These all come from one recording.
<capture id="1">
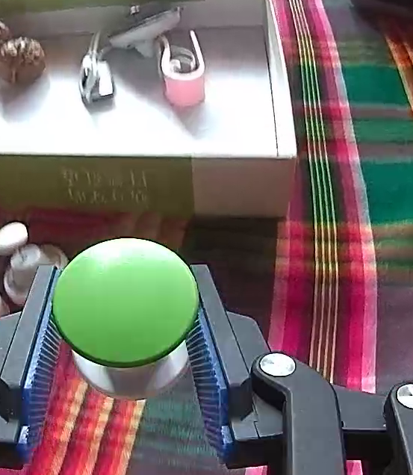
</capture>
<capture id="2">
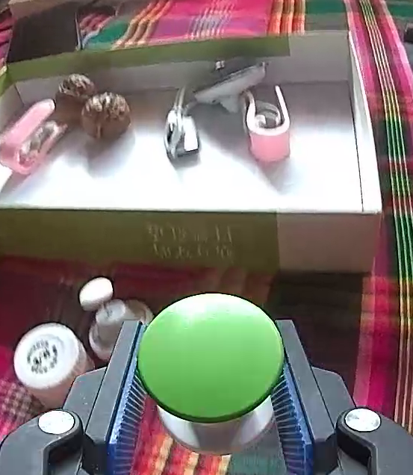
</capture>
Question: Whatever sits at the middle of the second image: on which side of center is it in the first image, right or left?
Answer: left

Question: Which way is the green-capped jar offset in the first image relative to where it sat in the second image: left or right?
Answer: left

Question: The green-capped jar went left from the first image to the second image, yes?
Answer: no

